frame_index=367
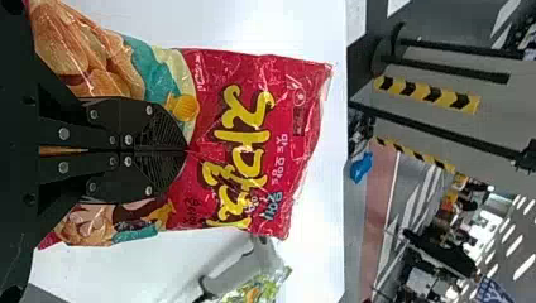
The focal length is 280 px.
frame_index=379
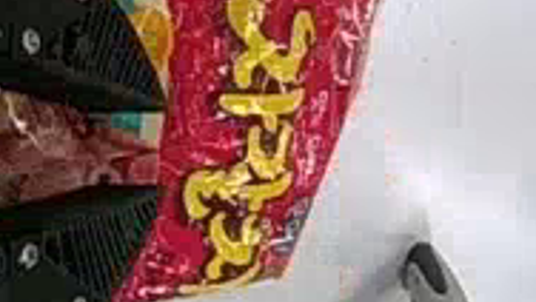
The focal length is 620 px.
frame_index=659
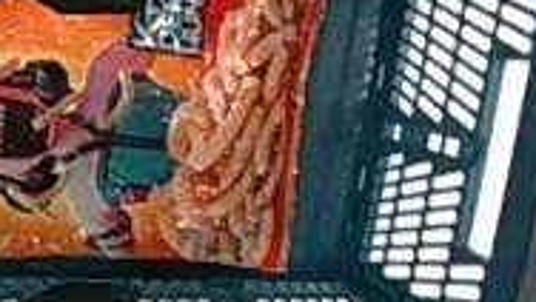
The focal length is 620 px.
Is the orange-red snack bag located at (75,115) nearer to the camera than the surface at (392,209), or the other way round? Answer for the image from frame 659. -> orange-red snack bag located at (75,115)
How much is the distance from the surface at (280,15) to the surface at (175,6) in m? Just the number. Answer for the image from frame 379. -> 0.05
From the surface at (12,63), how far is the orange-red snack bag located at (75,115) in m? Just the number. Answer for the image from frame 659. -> 0.03
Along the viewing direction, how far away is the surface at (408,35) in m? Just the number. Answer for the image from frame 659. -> 0.34
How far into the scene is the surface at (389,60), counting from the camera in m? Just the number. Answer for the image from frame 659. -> 0.36
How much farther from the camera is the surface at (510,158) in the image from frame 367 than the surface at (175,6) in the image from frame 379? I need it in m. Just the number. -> 0.98
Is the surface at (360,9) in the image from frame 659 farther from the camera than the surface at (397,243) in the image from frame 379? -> no
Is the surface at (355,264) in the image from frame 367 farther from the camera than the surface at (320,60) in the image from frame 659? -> yes
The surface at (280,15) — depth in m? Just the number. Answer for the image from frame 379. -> 0.27
